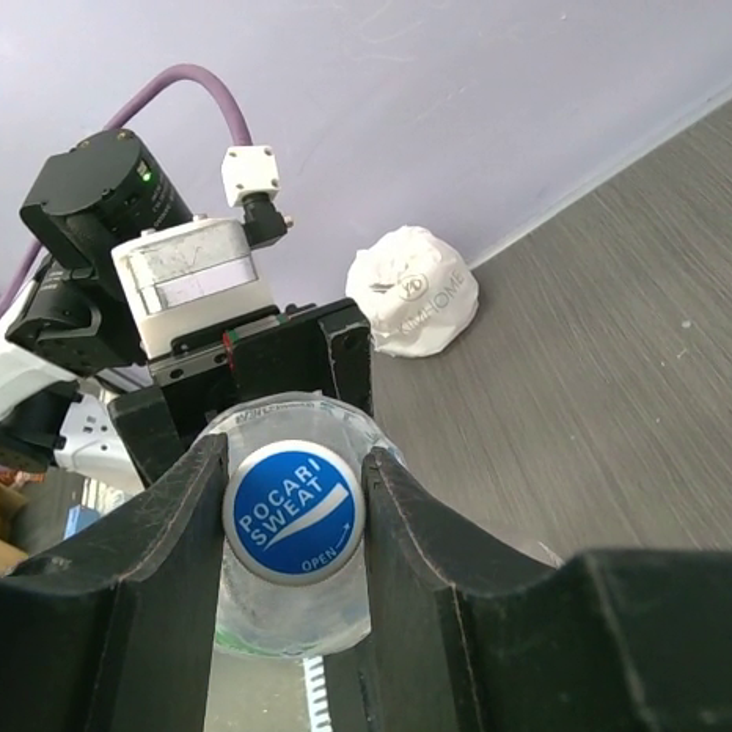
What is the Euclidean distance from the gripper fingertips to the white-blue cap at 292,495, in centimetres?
2.2 centimetres
